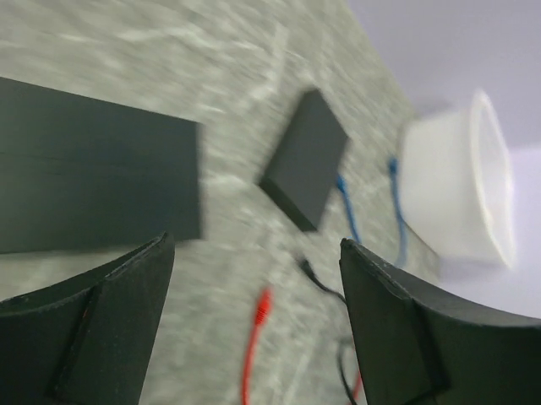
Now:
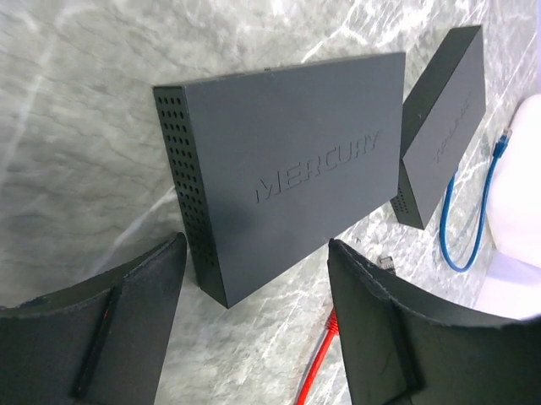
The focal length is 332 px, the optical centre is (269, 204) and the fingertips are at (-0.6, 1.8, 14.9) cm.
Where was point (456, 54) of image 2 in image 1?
[301, 110]
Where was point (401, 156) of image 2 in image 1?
[268, 178]
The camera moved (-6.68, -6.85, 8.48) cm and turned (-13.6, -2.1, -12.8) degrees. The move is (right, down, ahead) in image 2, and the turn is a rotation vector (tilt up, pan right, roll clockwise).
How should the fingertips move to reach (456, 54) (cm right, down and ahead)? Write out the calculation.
Same point in image 1: (301, 110)
Lens distortion: small
With the camera's turn undone = (301, 110) rotated by (13.6, 2.1, 12.8) degrees = (349, 29)
Shift in x = 349 - 456 = -107 px
Pixels from centre = 349 - 269 = 80 px
Depth = (focal length * move right - pixels from centre * move ahead) / shift = (332 * (-6.68) - 80 * 8.48) / (-107) = (-2217.76 - 678.4) / (-107) = -2896.16 / (-107) = 27.1 cm
Right of the camera ~ 15.5 cm
Down from the camera ~ -12.5 cm
Offset = (right, down, depth) - fingertips = (15.5, -12.5, 27.1) - (-0.6, 1.8, 14.9) = (16.1, -14.3, 12.2) cm
Between the fingers? no
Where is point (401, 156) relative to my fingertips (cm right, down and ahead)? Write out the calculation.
Same point in image 1: (268, 178)
Lens distortion: small
With the camera's turn undone = (268, 178) rotated by (13.6, 2.1, 12.8) degrees = (296, 98)
Shift in x = 296 - 401 = -105 px
Pixels from centre = 296 - 269 = 27 px
Depth = (focal length * move right - pixels from centre * move ahead) / shift = (332 * (-6.68) - 27 * 8.48) / (-105) = (-2217.76 - 228.96) / (-105) = -2446.72 / (-105) = 23.3 cm
Right of the camera = (x - centre x) * depth / focal length = (401 - 269) * 23.3 / 332 = 9.3 cm
Down from the camera = (y - centre y) * depth / focal length = (156 - 204) * 23.3 / 332 = -3.4 cm
Offset = (right, down, depth) - fingertips = (9.3, -3.4, 23.3) - (-0.6, 1.8, 14.9) = (9.9, -5.2, 8.4) cm
Between the fingers? no
